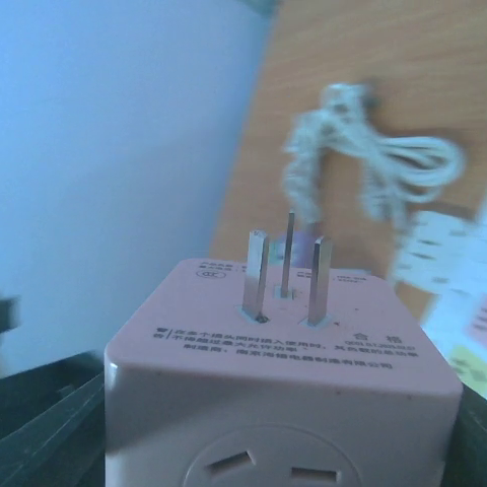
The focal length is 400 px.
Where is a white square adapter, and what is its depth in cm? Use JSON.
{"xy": [252, 375], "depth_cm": 6.2}
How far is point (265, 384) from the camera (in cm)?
6.2
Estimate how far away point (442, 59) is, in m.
0.381
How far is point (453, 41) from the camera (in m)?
0.375
